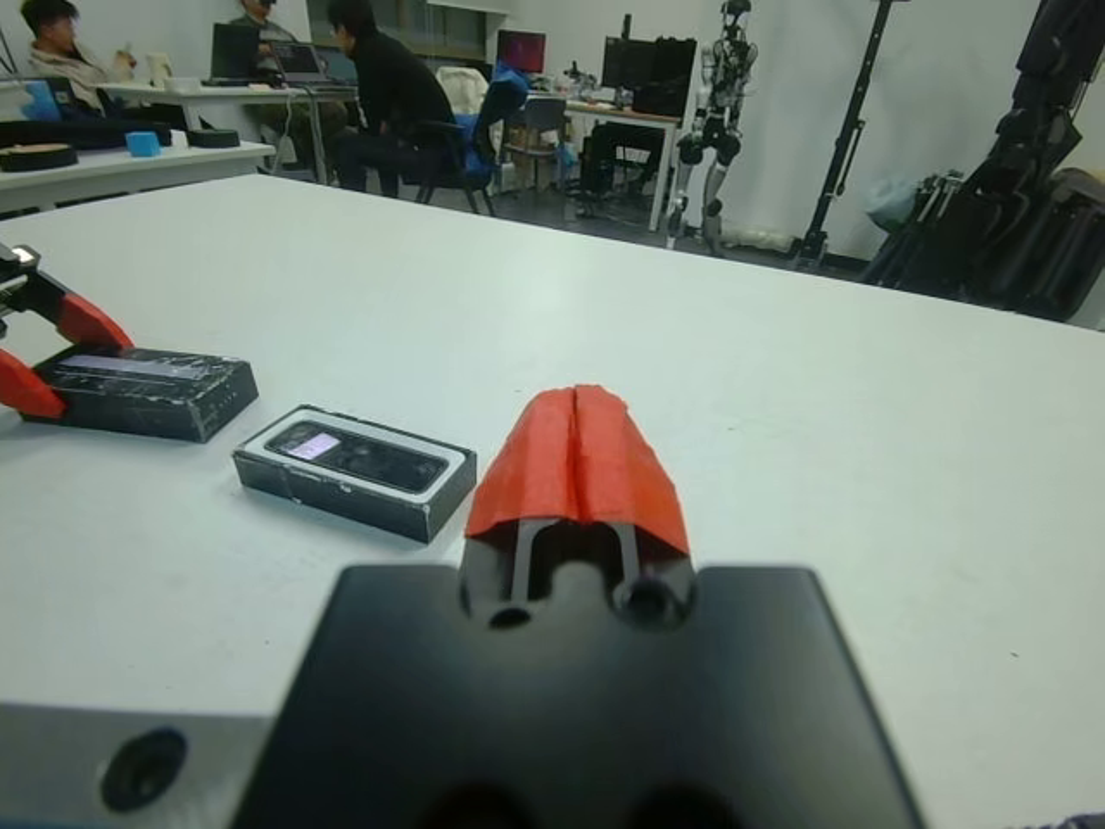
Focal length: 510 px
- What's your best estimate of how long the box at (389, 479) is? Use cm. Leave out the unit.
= 11.1
